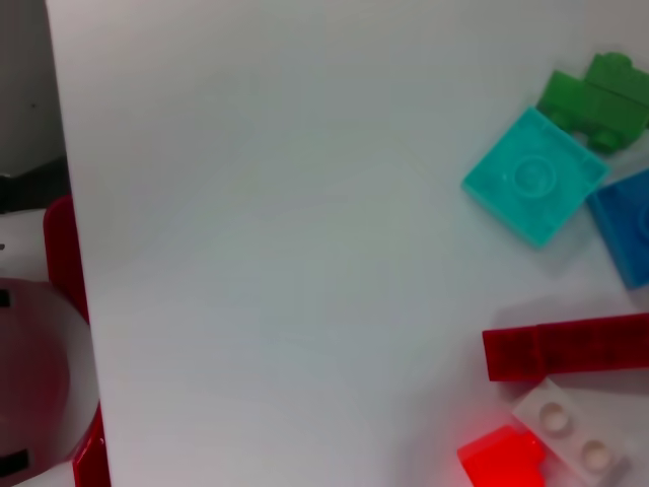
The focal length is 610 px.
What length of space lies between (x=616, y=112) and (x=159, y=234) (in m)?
0.15

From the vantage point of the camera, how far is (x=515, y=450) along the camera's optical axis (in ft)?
0.59

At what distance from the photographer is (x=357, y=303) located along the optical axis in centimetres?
20.2

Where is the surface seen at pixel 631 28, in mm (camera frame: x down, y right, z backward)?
(-71, 97, -200)

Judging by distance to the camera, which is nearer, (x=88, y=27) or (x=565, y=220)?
(x=565, y=220)

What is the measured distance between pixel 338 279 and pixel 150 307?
0.07 meters

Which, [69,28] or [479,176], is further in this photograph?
[69,28]

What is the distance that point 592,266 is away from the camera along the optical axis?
195mm

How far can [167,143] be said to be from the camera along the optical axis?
0.21 m

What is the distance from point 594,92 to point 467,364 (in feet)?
0.30

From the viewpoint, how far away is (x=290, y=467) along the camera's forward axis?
0.20 metres

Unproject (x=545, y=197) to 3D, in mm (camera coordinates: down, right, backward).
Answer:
(-15, 65, -189)

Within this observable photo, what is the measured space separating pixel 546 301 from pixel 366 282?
0.187 feet

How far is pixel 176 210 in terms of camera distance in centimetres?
21.2

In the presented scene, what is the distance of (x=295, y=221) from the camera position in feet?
0.68

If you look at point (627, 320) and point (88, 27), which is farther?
point (88, 27)

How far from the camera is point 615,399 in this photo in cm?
19.0
